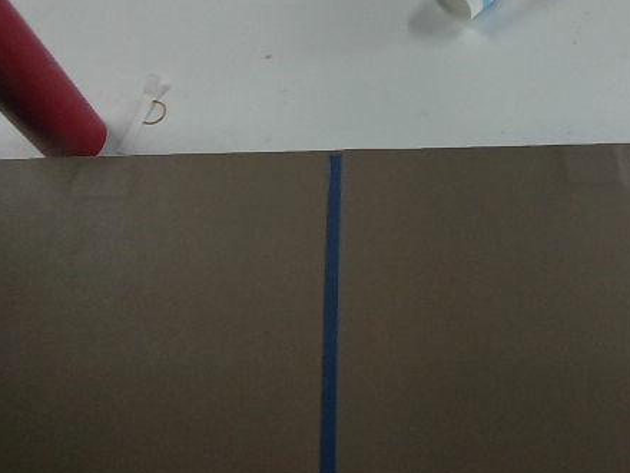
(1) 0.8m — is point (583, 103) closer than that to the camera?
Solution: Yes.
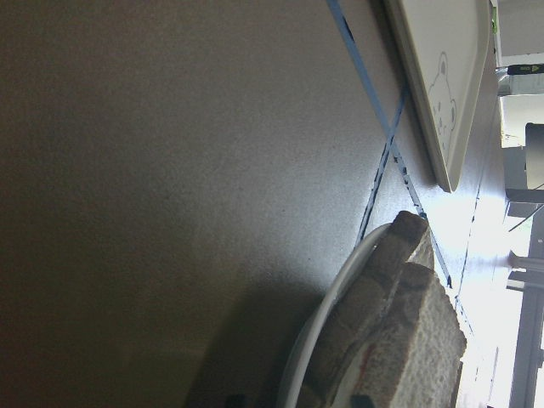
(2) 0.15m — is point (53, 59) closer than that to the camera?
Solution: Yes.
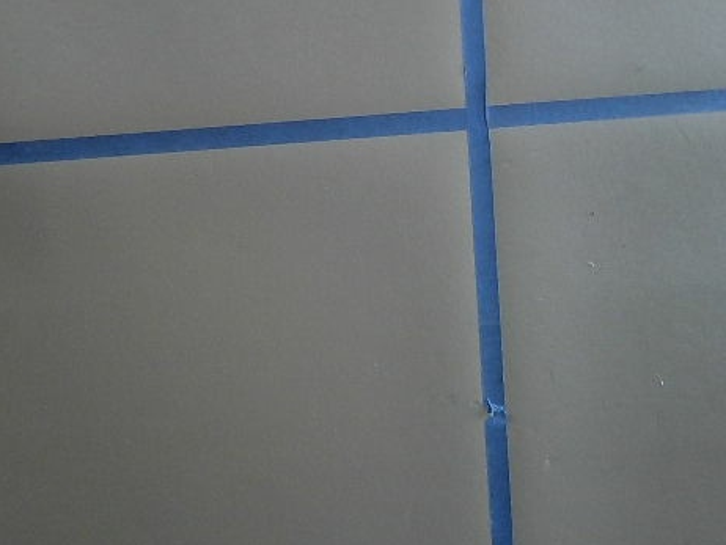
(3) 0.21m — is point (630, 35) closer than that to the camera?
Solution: No.
